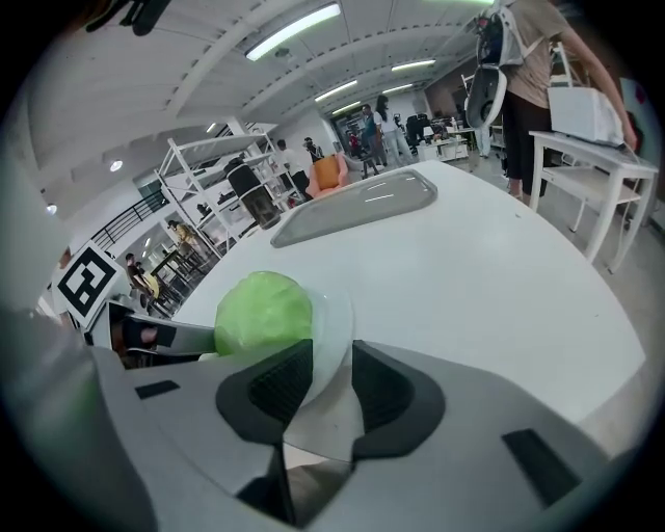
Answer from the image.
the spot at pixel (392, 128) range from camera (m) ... 2.47
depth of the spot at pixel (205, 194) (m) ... 1.37
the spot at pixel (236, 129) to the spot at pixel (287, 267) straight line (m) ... 4.04
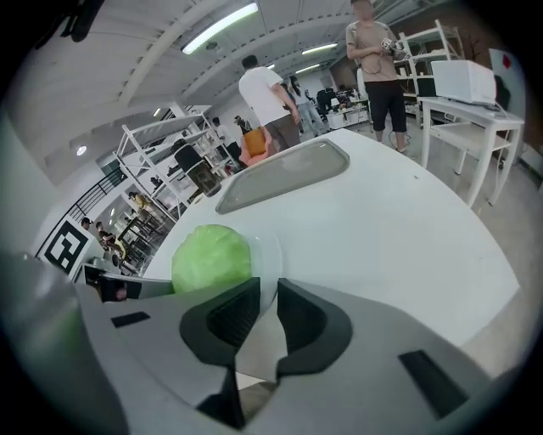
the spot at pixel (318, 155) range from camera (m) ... 0.31
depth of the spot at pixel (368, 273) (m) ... 0.10
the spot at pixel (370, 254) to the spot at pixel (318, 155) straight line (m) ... 0.28
